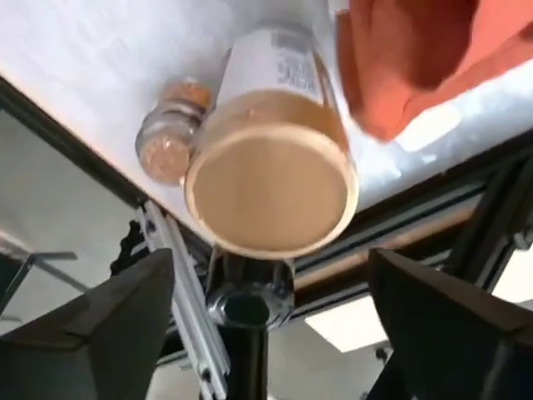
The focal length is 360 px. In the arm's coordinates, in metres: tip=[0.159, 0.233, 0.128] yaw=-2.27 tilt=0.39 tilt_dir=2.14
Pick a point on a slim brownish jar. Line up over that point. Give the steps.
Slim brownish jar: at (170, 145)
Spot straight below the gripper: (279, 207)
Error right in the picture ≈ -0.055 m
Error up in the picture ≈ -0.012 m (as if seen from straight overhead; perspective puts the point's pixel above the landing spot)
Picture right, in the arm's axes = (cos(yaw), sin(yaw)) = (cos(-2.27), sin(-2.27)) = (-0.644, -0.765)
Picture up, in the arm's axes = (-sin(yaw), cos(yaw)) = (0.765, -0.644)
Move = error right · picture right + error up · picture up = -0.055 · (-0.644, -0.765) + (-0.012) · (0.765, -0.644) = (0.026, 0.050) m
Goal = tip + move = (0.159, 0.233) + (0.026, 0.050) = (0.185, 0.283) m
Distance to move = √(0.026² + 0.050²) = 0.056 m
Already lined up (within 0.02 m)? 0.056 ≥ 0.02, so no
